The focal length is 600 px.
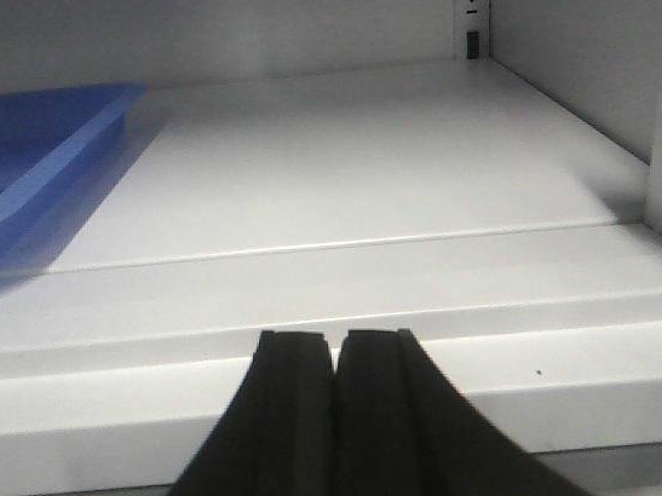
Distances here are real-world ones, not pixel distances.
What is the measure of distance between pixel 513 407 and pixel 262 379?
0.092 metres

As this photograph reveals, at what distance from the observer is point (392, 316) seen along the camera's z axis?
0.186 meters

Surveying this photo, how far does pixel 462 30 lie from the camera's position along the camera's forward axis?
1.739ft

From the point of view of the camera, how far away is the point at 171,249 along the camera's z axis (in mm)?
237

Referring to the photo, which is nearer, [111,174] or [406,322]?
[406,322]

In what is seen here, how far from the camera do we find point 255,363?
102mm

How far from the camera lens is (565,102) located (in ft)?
1.210

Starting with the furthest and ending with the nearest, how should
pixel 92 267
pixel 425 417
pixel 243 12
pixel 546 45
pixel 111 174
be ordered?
1. pixel 243 12
2. pixel 546 45
3. pixel 111 174
4. pixel 92 267
5. pixel 425 417

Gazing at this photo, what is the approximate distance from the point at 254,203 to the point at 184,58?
339mm

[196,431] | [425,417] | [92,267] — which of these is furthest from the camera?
[92,267]

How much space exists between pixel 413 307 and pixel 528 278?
0.039 m

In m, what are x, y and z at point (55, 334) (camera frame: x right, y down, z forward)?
(-0.087, 0.027, 0.191)

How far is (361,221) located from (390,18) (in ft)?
1.158

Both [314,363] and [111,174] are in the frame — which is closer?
[314,363]

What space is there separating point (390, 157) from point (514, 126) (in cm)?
8.4

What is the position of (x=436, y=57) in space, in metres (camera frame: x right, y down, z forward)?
(0.097, -0.175, 0.540)

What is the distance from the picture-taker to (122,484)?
17.5 cm

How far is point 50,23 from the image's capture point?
54.0 centimetres

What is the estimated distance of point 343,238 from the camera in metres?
0.231

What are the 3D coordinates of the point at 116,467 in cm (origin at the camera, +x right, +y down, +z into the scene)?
(-6.0, 6.2, 17.3)

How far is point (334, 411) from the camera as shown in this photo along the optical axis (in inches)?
3.60

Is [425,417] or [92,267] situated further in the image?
[92,267]

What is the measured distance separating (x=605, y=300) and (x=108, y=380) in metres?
0.152
